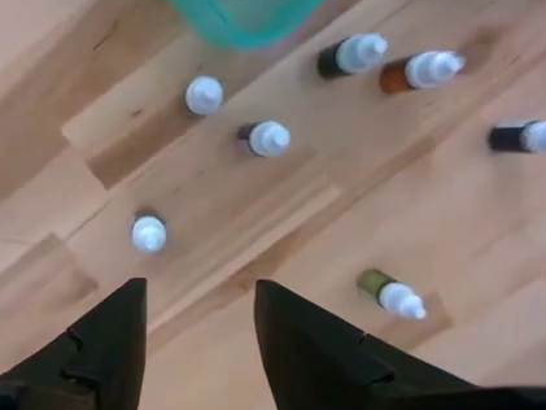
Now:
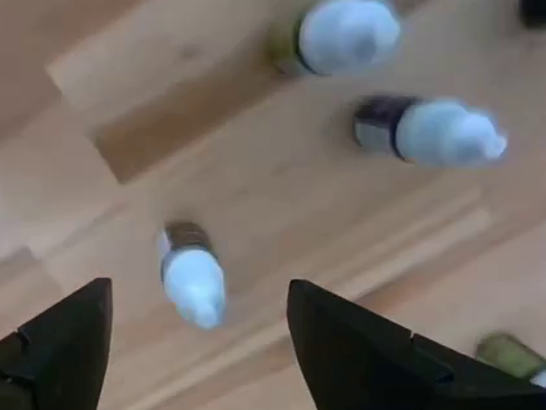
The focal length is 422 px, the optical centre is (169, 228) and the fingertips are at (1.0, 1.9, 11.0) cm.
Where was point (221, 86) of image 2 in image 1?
[157, 127]
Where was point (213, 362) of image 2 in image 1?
[176, 305]
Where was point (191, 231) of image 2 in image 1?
[149, 213]
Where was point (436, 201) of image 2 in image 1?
[299, 184]
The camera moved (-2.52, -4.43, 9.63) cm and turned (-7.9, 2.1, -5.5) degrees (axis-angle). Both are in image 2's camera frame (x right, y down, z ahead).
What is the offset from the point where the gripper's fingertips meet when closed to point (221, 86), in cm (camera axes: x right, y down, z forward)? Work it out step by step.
Same point in image 1: (157, 127)
Lens distortion: small
Without the rotation = (157, 127) rotated by (7.9, -2.1, 5.5) degrees = (154, 61)
Parallax in x = 154 − 221 = -67 px
Pixels from centre = 154 − 169 = -15 px
Depth = (focal length × move right − pixels from centre × move ahead) / parallax = (422 × (-2.52) − (-15) × 9.63) / (-67) = (-1063.44 − (-144.45)) / (-67) = -918.99 / (-67) = 13.7 cm
Right of the camera = (x − centre x) × depth / focal length = (221 − 169) × 13.7 / 422 = 1.7 cm
Down from the camera = (y − centre y) × depth / focal length = (86 − 228) × 13.7 / 422 = -4.6 cm
Offset = (right, down, depth) − fingertips = (1.7, -4.6, 13.7) − (1.0, 1.9, 11.0) = (0.7, -6.5, 2.7) cm
Is that point where the fingertips would close? no
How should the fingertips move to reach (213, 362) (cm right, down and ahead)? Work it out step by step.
Same point in image 1: (176, 305)
Lens distortion: small
Without the rotation = (176, 305) rotated by (7.9, -2.1, 5.5) degrees = (156, 246)
Parallax in y = 246 − 362 = -116 px
Pixels from centre = 246 − 228 = 18 px
Depth = (focal length × move down − pixels from centre × move ahead) / parallax = (422 × (-4.43) − 18 × 9.63) / (-116) = (-1869.46 − 173.34) / (-116) = -2042.8 / (-116) = 17.6 cm
Right of the camera = (x − centre x) × depth / focal length = (213 − 169) × 17.6 / 422 = 1.8 cm
Down from the camera = (y − centre y) × depth / focal length = (362 − 228) × 17.6 / 422 = 5.6 cm
Offset = (right, down, depth) − fingertips = (1.8, 5.6, 17.6) − (1.0, 1.9, 11.0) = (0.8, 3.7, 6.6) cm
Is that point where the fingertips would close? no
